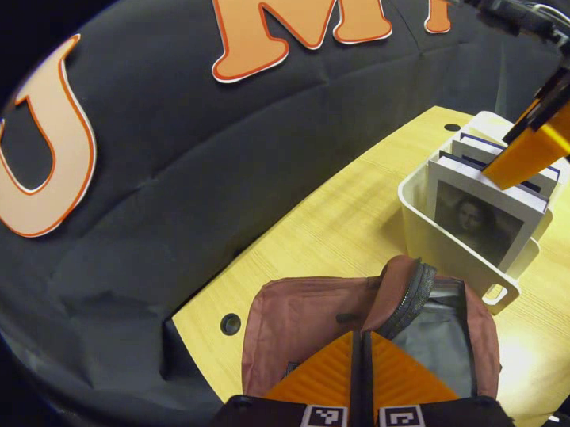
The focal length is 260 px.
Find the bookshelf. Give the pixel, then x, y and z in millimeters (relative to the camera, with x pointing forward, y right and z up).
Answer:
(434, 243), at (332, 224, -50)

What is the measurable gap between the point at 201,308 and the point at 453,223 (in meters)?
0.581

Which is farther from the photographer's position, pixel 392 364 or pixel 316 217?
pixel 316 217

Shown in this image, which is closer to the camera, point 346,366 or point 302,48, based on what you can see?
point 346,366

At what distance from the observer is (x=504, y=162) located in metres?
0.186

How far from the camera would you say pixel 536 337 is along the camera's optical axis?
22.1 cm

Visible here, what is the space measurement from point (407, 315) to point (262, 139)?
408mm

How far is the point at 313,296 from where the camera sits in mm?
383

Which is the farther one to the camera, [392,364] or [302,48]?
[302,48]

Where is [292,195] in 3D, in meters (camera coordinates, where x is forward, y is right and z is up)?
(0.613, 0.016, 0.050)

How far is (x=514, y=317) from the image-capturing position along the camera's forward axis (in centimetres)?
27.0

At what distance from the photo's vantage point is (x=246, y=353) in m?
0.347

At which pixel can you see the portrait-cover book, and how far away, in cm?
(481, 219), 26.2 cm

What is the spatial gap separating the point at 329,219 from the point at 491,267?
401 millimetres

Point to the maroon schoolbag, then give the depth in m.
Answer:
[307,318], 0.365 m

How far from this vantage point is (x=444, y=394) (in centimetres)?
5.7

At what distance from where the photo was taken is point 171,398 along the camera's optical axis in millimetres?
394

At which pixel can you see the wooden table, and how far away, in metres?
(338,215), 0.599 metres

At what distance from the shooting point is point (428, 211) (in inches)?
14.38

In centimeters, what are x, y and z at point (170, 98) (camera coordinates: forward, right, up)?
(29.7, -17.2, 18.1)

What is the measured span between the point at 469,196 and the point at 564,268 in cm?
35.1
